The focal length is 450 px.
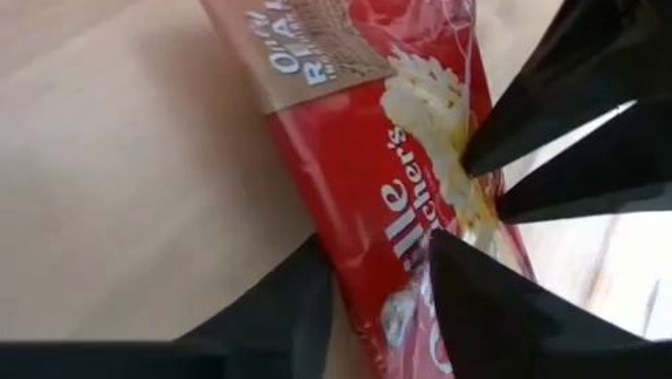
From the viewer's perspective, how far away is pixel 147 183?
0.095m

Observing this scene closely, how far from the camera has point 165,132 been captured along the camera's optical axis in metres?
0.098

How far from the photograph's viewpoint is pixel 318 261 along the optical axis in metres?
0.087

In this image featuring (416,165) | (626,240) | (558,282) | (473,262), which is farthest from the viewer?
(626,240)

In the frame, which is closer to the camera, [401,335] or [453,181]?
[401,335]

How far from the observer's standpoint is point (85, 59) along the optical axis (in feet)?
0.291

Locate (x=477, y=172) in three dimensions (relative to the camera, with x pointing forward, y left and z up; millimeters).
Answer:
(139, -45, 6)

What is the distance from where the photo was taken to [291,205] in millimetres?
116

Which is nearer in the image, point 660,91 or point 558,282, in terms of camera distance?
point 660,91

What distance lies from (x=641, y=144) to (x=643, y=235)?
0.179 m

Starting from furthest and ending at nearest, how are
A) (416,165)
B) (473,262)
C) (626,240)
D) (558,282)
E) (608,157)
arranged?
(626,240) → (558,282) → (608,157) → (416,165) → (473,262)

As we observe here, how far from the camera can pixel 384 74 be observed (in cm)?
10.8

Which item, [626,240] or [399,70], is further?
[626,240]

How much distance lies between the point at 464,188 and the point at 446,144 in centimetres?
1.5

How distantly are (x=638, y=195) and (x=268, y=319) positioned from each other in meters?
0.120

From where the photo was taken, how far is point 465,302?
0.275 feet

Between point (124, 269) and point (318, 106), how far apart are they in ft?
0.170

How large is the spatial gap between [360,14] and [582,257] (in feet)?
0.575

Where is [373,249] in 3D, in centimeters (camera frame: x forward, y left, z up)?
(9.5, -0.8, -1.3)

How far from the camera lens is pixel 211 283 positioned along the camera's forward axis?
0.103 m

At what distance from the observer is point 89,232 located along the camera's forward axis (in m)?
0.088

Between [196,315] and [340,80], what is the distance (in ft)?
0.201

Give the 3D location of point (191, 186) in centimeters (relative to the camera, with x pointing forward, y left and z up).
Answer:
(10.1, 3.3, 0.1)
